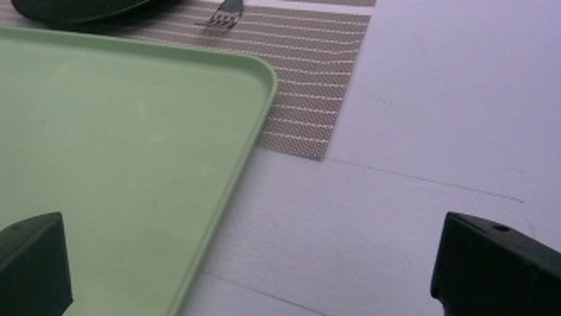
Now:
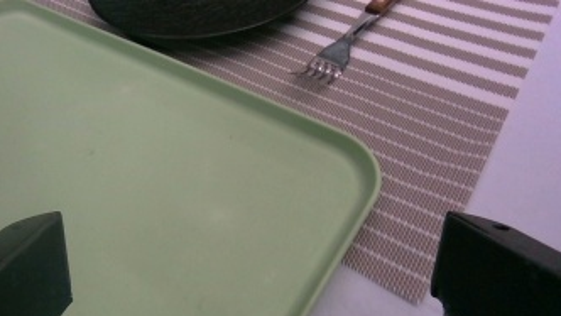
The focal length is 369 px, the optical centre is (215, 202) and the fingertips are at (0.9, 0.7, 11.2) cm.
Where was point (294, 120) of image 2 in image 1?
[205, 58]
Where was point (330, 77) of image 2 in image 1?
[230, 23]
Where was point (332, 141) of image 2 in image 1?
[237, 65]
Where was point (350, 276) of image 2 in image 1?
[267, 155]
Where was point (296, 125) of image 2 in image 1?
[207, 62]
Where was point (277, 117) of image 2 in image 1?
[192, 59]
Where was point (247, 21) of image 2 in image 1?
out of view
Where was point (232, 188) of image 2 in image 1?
[165, 118]
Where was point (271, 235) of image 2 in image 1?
[201, 142]
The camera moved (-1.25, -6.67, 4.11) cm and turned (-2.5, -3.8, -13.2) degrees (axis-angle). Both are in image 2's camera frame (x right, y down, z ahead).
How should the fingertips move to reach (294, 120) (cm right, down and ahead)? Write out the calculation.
Same point in image 1: (205, 58)
Lens distortion: small
Without the rotation = (205, 58) rotated by (2.5, 3.8, 13.2) degrees = (265, 43)
Disparity in y = 43 − 120 = -77 px
Pixels from centre = 43 − 202 = -159 px
Depth = (focal length × move down − pixels from centre × move ahead) ÷ disparity = (369 × (-6.67) − (-159) × 4.11) ÷ (-77) = (-2461.23 − (-653.49)) ÷ (-77) = -1807.74 ÷ (-77) = 23.5 cm
Right of the camera = (x − centre x) × depth ÷ focal length = (294 − 215) × 23.5 ÷ 369 = 5.0 cm
Down from the camera = (y − centre y) × depth ÷ focal length = (120 − 202) × 23.5 ÷ 369 = -5.2 cm
From the fingertips = (right, down, depth) − fingertips = (5.0, -5.2, 23.5) − (0.9, 0.7, 11.2) = (4.1, -5.9, 12.3) cm
Would closing now pinch that exact spot? no
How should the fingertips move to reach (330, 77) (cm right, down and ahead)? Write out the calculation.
Same point in image 1: (230, 23)
Lens distortion: small
Without the rotation = (230, 23) rotated by (2.5, 3.8, 13.2) degrees = (299, 12)
Disparity in y = 12 − 77 = -65 px
Pixels from centre = 12 − 202 = -190 px
Depth = (focal length × move down − pixels from centre × move ahead) ÷ disparity = (369 × (-6.67) − (-190) × 4.11) ÷ (-65) = (-2461.23 − (-780.9)) ÷ (-65) = -1680.33 ÷ (-65) = 25.9 cm
Right of the camera = (x − centre x) × depth ÷ focal length = (330 − 215) × 25.9 ÷ 369 = 8.1 cm
Down from the camera = (y − centre y) × depth ÷ focal length = (77 − 202) × 25.9 ÷ 369 = -8.8 cm
From the fingertips = (right, down, depth) − fingertips = (8.1, -8.8, 25.9) − (0.9, 0.7, 11.2) = (7.2, -9.5, 14.7) cm
Would closing now pinch that exact spot? no
